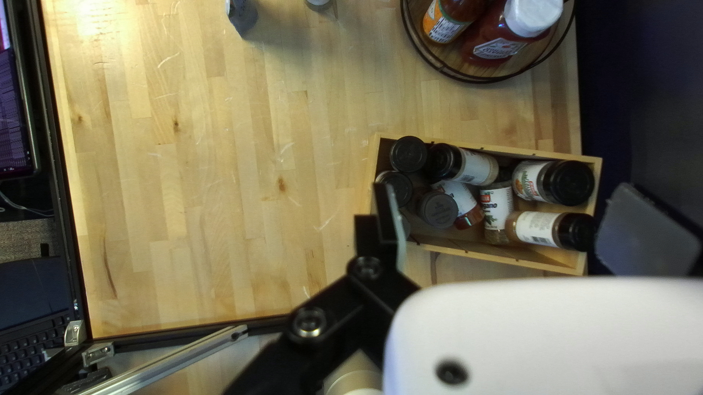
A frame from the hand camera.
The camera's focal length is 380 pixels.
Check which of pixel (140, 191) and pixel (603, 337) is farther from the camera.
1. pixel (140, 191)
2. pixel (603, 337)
1. pixel (140, 191)
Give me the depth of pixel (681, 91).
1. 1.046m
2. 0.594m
2. 0.594m
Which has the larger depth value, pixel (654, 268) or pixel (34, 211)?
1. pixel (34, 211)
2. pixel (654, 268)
1. pixel (34, 211)
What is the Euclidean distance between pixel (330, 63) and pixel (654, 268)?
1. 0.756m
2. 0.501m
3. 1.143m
2. 0.501m
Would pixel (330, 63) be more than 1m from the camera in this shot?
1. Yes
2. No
2. No
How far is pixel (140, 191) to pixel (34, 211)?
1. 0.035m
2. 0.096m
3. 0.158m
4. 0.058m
3. 0.158m
